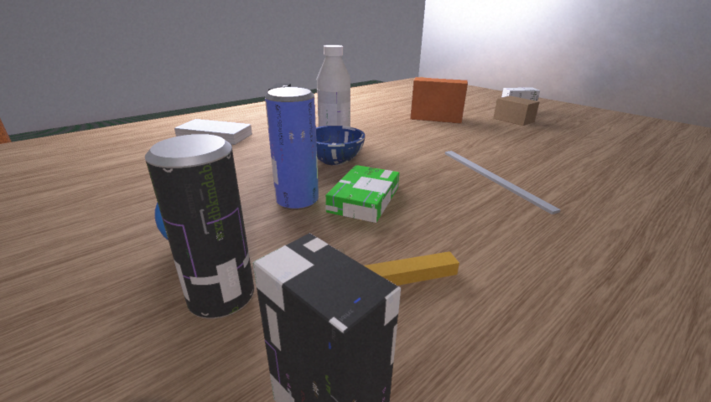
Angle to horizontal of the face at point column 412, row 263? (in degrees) 0
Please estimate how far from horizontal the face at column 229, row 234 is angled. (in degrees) 90
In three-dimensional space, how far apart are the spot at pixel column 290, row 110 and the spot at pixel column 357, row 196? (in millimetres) 120
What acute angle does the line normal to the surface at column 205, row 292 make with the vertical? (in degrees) 90
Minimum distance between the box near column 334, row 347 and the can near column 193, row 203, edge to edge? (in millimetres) 78
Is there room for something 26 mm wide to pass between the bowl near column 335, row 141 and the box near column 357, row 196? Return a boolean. True
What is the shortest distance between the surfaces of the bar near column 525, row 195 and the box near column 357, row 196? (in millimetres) 136
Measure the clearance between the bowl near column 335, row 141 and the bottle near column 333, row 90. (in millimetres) 4
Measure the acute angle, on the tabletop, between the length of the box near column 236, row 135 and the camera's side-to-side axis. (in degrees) 14
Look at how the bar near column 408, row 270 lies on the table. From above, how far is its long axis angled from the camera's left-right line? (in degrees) 15
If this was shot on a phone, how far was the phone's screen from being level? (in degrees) 61
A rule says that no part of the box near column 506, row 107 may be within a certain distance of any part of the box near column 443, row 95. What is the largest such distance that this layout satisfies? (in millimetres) 73
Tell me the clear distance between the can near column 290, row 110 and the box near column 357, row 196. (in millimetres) 19
